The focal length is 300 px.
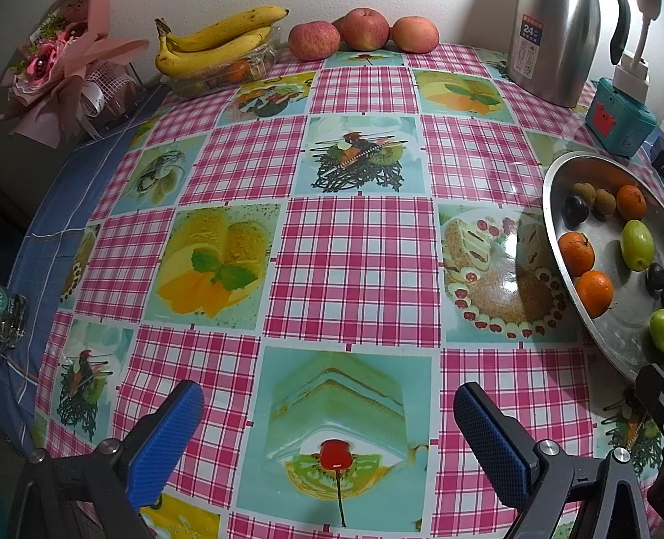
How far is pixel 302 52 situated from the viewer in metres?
0.366

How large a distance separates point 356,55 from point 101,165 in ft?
1.445

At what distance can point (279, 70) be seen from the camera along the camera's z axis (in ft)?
1.273

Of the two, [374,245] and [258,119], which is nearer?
[374,245]

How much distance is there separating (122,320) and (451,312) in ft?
0.916

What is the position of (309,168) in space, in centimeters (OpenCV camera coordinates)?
(-2.1, -9.5, 27.2)

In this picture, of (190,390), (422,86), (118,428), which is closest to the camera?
(190,390)

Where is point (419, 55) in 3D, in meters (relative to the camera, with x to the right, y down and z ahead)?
(0.134, -0.333, 0.366)

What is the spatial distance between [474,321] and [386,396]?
7.9 centimetres

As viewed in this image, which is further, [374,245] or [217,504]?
[374,245]

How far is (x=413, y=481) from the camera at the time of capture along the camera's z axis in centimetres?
14.3

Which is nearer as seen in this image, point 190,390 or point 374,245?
point 190,390

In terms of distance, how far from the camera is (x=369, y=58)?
369mm

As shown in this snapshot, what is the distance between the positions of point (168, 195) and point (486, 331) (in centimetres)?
32.7

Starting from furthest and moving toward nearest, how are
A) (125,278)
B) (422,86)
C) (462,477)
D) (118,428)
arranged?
(422,86)
(125,278)
(118,428)
(462,477)

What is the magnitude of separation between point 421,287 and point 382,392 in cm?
7.7

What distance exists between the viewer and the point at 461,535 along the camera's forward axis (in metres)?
0.118

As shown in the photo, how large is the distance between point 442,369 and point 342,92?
32.0 centimetres

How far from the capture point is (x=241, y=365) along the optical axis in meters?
0.196

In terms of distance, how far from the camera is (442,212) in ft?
0.758

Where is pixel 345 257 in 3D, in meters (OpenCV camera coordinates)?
(0.010, -0.009, 0.225)

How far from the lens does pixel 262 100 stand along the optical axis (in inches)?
13.30

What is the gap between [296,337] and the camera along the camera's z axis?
20.1 centimetres
